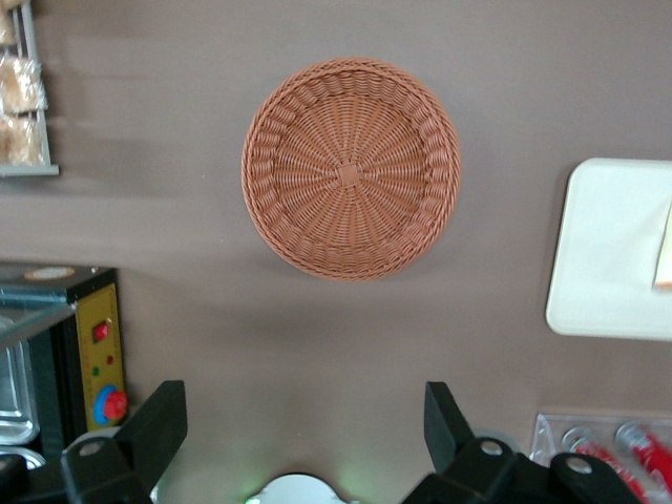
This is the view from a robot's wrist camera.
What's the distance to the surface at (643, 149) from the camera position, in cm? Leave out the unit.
57.5
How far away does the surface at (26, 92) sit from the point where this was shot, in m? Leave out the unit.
0.549
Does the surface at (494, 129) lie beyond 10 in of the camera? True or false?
true
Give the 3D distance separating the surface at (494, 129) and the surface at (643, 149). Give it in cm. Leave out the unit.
21.3
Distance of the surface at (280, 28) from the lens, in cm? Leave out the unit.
55.8
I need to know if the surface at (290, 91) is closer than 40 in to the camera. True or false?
true
